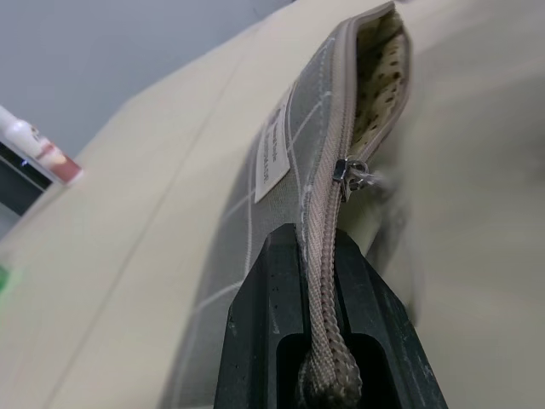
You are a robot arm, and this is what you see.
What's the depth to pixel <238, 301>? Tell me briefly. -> 2.6 in.
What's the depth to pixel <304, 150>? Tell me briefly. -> 4.3 in.
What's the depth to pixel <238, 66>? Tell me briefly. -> 19.0 in.
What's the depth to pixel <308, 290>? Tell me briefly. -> 2.6 in.
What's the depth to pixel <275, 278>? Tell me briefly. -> 2.7 in.
